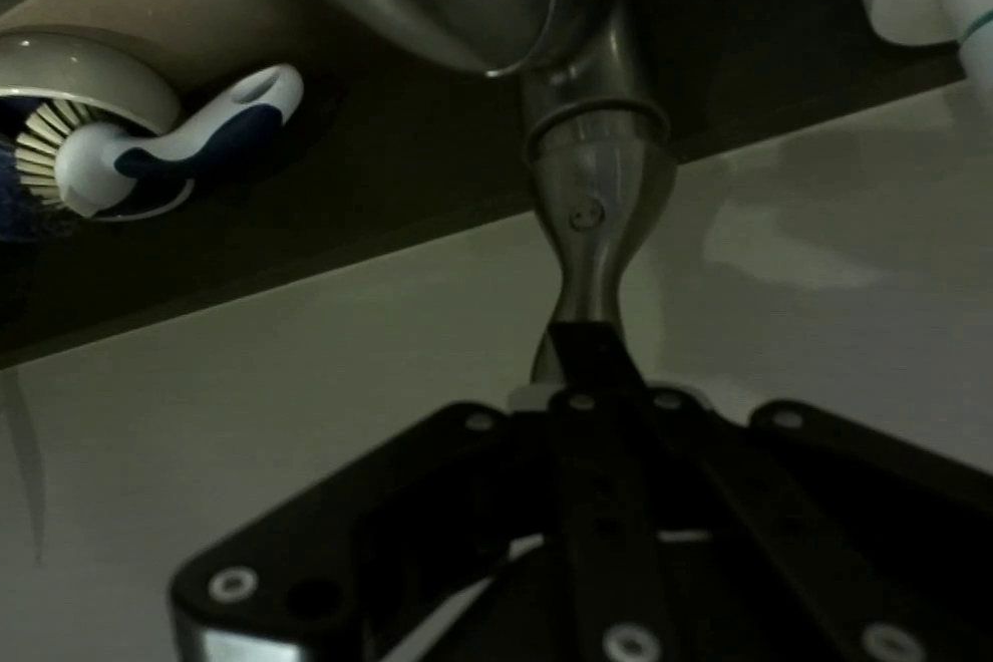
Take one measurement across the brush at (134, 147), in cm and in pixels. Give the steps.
True size ≈ 13.9 cm
Edges: (17, 166), (281, 125)
Apparent size = √((281 - 17)² + (166 - 125)²) = 267 px
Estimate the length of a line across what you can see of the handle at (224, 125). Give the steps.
True size ≈ 10.4 cm
Edges: (123, 175), (302, 88)
Apparent size = √((302 - 123)² + (175 - 88)²) = 199 px
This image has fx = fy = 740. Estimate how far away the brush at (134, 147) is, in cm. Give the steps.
Distance from the camera = focal length × true size / apparent size = 740 × 13.9 / 267 = 38.5 cm
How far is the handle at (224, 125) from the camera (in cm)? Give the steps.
Distance from the camera = focal length × true size / apparent size = 740 × 10.4 / 199 = 38.7 cm
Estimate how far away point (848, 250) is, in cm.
29.8
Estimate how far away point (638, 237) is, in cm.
22.4
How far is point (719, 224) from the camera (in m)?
0.325
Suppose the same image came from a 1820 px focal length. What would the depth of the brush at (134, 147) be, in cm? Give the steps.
Distance from the camera = focal length × true size / apparent size = 1820 × 13.9 / 267 = 94.7 cm
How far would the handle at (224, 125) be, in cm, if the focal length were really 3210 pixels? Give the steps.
Distance from the camera = focal length × true size / apparent size = 3210 × 10.4 / 199 = 167.8 cm
